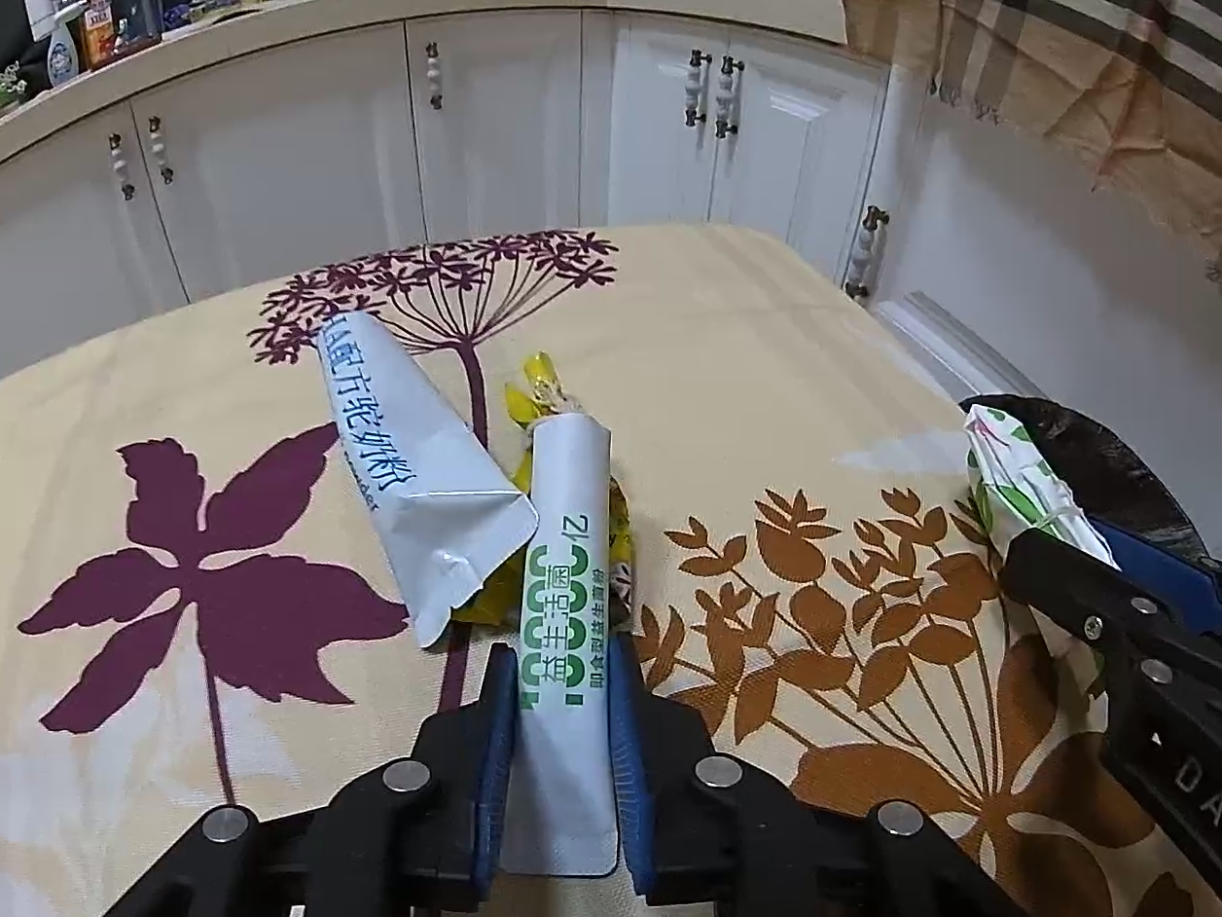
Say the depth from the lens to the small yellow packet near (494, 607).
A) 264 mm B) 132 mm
B)

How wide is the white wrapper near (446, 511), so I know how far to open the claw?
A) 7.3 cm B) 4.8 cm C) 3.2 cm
C)

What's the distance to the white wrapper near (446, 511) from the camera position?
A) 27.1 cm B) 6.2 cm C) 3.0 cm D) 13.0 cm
D)

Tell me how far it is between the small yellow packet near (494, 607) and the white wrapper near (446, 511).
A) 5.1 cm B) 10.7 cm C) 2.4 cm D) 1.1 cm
C)

